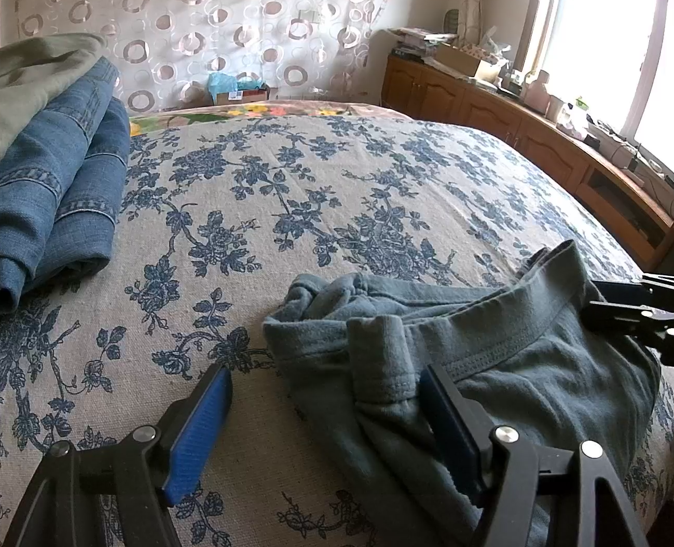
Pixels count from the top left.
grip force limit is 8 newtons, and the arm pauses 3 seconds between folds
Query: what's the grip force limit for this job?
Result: the grip force limit is 8 newtons.
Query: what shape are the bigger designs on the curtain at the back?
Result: circles, like rings
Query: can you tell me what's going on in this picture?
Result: black robot grippers are handling a grey-green piece of clothing on a flower-patterned bed, with other folded clothes off to the left and a wooden cabinet by the window.
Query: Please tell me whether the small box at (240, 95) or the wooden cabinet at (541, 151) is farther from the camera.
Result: The small box.
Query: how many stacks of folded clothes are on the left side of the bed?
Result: there's one stack on the left.
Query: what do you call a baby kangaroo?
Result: a joey
